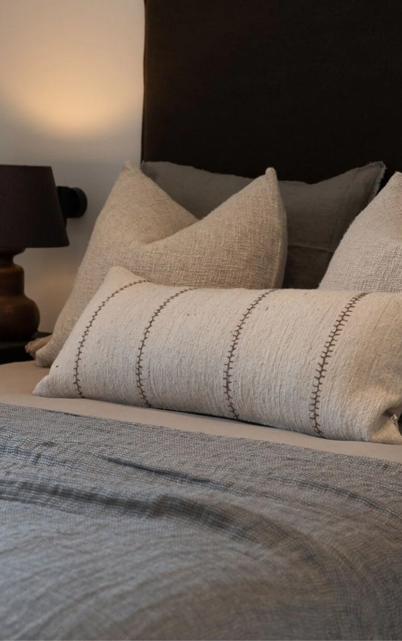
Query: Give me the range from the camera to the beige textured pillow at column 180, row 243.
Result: About 2.80 m.
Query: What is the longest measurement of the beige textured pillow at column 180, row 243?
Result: About 0.64 m.
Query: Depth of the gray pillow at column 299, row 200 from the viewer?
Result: About 3.02 m.
